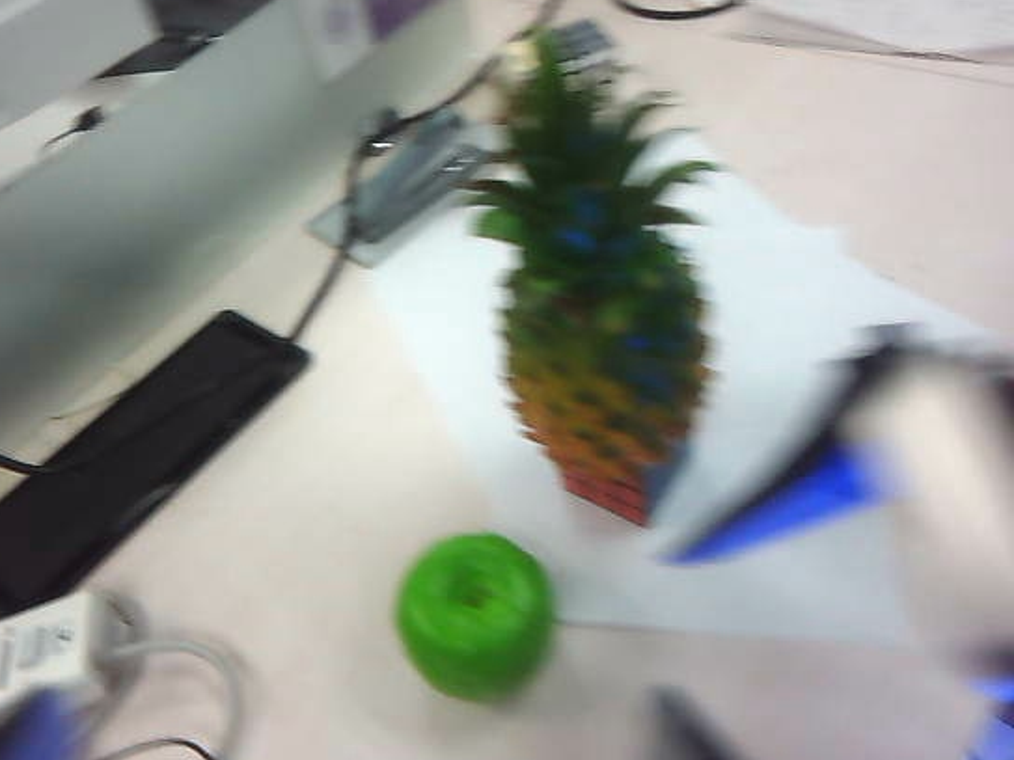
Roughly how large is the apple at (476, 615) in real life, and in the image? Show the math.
Physical size ≈ 7.7 cm
Edge pixels: (418, 557), (534, 673)
Apparent size = √((534 - 418)² + (673 - 557)²) = 164 px
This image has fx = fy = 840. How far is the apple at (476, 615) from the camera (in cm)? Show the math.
Depth = focal length × physical size / apparent size = 840 × 7.7 / 164 = 39.4 cm
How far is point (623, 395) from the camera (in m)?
0.362
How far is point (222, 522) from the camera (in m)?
0.547
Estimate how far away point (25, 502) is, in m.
0.590
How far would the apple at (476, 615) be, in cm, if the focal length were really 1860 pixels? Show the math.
Depth = focal length × physical size / apparent size = 1860 × 7.7 / 164 = 87.3 cm
